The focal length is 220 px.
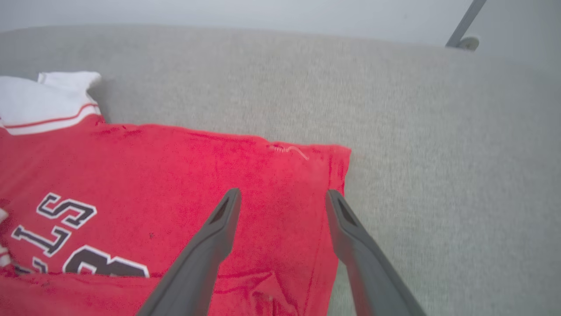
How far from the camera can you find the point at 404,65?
276mm

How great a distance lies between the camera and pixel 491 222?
7.22 inches

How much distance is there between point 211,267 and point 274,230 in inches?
4.60

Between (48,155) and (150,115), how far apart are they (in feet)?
0.403

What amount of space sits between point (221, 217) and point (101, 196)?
0.194 meters

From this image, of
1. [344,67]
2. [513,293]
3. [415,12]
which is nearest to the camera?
[513,293]

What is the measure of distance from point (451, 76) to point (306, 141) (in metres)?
0.214

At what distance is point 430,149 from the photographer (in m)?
0.215

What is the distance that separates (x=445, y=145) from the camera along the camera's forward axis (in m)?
0.217

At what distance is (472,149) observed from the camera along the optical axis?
0.706ft

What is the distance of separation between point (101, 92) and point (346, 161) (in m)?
0.311

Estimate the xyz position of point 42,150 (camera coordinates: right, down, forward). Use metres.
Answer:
(-0.273, -0.007, 0.234)

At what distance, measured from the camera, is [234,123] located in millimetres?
233

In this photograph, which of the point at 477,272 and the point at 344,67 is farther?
the point at 344,67

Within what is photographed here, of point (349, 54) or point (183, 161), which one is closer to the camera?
point (183, 161)

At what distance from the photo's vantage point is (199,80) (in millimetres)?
265

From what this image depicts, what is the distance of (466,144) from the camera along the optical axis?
0.218 m

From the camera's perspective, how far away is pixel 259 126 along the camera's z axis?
0.754 ft

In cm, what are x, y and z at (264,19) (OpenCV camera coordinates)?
(-3.2, -29.1, 45.1)

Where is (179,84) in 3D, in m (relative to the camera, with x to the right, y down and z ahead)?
(-0.124, -0.089, 0.264)

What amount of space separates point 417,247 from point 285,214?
113mm

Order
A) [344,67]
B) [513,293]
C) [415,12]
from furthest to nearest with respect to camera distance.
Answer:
[415,12], [344,67], [513,293]

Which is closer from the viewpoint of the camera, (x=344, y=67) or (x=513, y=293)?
(x=513, y=293)
